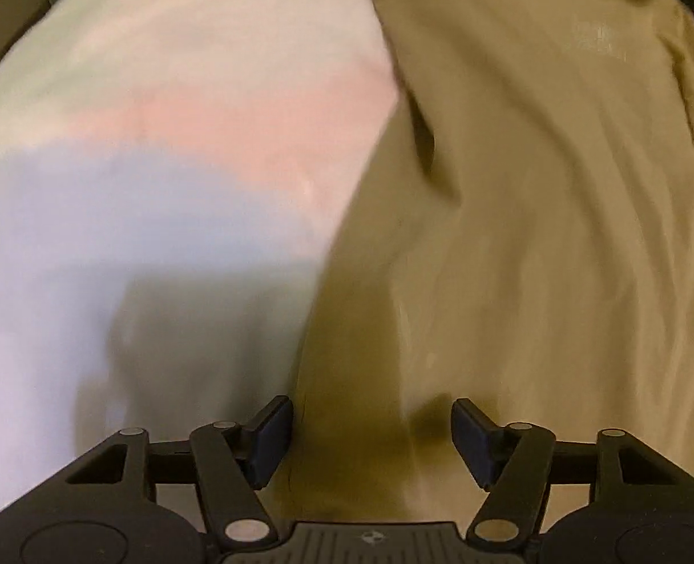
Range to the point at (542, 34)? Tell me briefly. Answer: Looks like 0.297 m.
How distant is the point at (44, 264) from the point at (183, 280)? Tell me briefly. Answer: roughly 0.080 m
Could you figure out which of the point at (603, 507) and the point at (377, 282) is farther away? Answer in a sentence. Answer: I'd go with the point at (377, 282).
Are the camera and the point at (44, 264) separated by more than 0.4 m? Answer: No.
